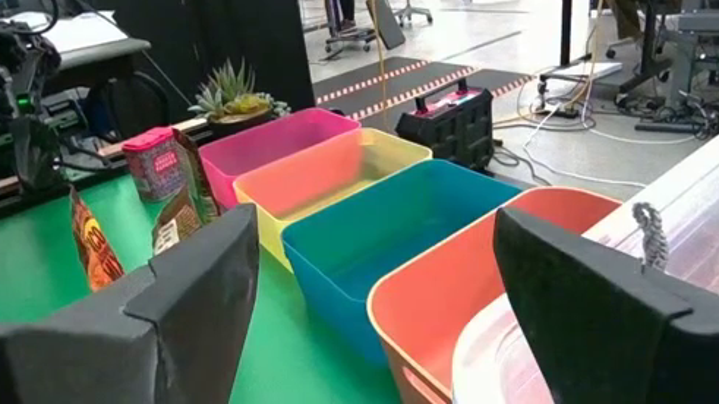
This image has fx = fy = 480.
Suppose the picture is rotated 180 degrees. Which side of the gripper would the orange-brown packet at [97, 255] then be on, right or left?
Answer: right
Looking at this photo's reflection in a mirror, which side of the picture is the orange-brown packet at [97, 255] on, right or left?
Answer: right
